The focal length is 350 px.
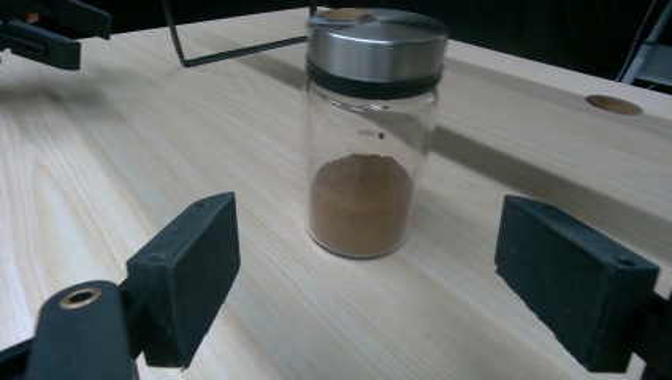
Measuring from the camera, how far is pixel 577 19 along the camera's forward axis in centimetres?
176.5

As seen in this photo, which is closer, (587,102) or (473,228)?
(473,228)

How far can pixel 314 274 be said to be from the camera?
103mm

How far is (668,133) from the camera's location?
18.6 cm

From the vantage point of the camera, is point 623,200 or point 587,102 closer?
point 623,200

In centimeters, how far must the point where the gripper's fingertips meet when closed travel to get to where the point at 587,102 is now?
19.7

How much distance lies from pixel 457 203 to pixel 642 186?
0.083 meters

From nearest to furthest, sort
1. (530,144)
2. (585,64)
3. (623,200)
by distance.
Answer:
(623,200) < (530,144) < (585,64)

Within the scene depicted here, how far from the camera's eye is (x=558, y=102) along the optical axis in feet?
0.710

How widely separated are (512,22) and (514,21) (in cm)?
1.2

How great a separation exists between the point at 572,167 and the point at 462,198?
0.203ft

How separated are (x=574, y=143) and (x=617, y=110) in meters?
0.072

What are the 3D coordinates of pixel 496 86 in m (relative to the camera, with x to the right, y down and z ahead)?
(0.111, -0.072, 0.235)

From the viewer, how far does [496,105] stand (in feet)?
0.680

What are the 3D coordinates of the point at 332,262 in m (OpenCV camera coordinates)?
(-0.001, 0.022, 0.107)

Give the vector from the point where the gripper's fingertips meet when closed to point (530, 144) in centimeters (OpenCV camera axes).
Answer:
(8.7, -3.1, 5.6)

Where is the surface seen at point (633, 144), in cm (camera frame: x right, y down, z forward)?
(15.1, -2.3, 17.3)

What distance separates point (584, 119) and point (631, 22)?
2084 millimetres

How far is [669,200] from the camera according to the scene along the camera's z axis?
136 millimetres

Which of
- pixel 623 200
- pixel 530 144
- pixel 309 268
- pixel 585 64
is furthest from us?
pixel 585 64

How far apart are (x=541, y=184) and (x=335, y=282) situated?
0.098 m

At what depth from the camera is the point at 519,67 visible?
0.274 metres

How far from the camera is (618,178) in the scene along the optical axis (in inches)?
5.78

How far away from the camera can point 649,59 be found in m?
1.532

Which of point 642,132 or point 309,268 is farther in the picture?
point 642,132
